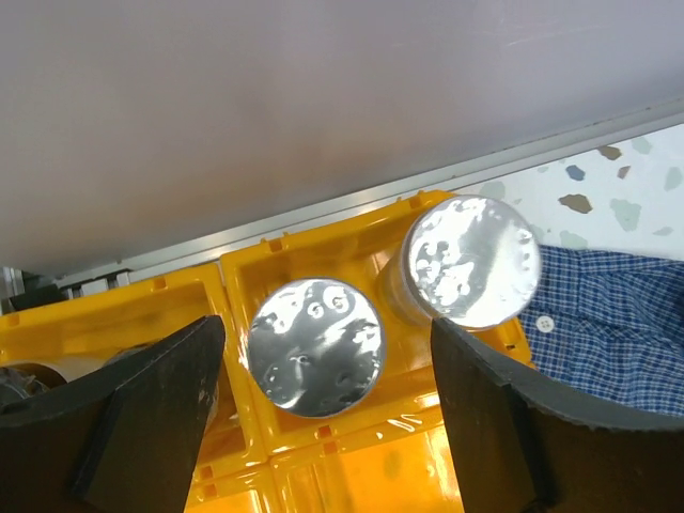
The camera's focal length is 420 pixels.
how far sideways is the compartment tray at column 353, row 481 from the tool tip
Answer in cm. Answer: right by 1.1 centimeters
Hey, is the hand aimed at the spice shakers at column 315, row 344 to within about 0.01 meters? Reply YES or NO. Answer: NO
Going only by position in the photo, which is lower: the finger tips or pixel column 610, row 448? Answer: pixel column 610, row 448
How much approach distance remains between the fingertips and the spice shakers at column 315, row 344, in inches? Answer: 0.2 inches
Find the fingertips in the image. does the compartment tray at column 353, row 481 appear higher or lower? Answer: lower
